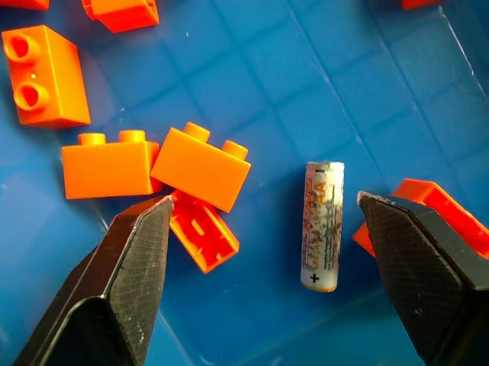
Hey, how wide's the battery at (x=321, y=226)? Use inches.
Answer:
0.5 in
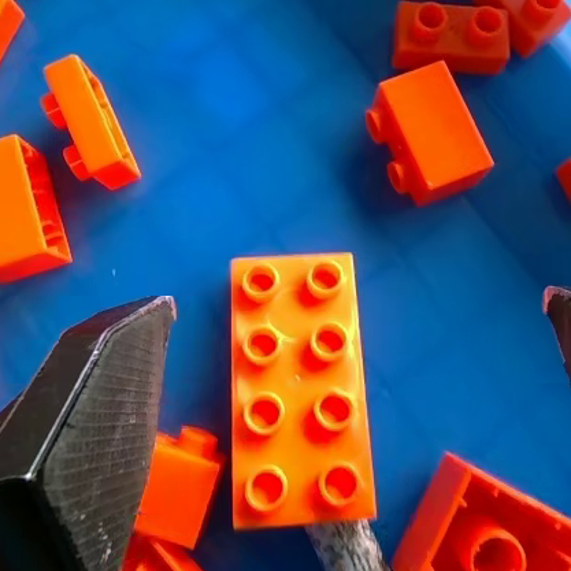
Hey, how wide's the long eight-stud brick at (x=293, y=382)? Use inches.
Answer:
1.1 in
